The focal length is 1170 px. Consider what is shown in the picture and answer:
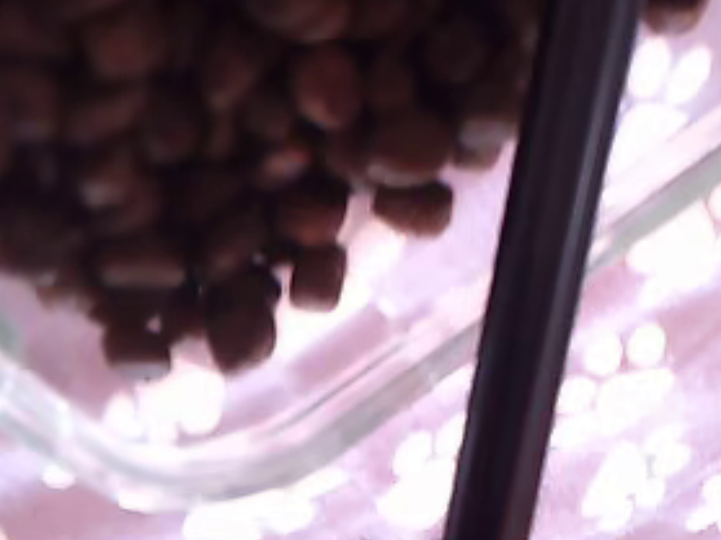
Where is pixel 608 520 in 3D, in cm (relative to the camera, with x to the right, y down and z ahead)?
(6.4, 6.4, 29.6)

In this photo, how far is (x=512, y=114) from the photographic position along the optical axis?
0.436ft

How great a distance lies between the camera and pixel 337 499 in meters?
0.242

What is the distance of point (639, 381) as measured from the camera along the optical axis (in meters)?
0.265

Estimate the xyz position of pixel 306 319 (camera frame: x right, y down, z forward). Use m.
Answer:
(-0.010, 0.009, 0.208)

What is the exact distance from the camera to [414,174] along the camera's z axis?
131 millimetres

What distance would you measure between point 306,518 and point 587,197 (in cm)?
15.0

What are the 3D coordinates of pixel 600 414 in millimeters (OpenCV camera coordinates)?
(55, 33, 266)

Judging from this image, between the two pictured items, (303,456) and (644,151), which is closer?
(303,456)

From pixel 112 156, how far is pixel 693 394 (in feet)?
0.650

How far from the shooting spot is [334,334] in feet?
0.700

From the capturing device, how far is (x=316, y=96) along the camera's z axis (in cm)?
12.6

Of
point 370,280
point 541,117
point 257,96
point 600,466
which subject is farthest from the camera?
point 600,466

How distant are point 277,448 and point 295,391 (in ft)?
0.277

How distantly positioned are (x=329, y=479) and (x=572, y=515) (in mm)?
80

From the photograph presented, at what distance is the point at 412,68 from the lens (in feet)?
0.425

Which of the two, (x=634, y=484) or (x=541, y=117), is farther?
(x=634, y=484)

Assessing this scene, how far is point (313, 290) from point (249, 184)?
0.047 ft

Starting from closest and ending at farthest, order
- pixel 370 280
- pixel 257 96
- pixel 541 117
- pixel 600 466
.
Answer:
pixel 541 117 < pixel 257 96 < pixel 370 280 < pixel 600 466

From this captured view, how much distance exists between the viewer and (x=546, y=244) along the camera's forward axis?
0.107m

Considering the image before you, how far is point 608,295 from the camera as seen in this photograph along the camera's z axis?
243 mm

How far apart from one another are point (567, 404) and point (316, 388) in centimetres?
6.7

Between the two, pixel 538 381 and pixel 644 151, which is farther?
pixel 644 151
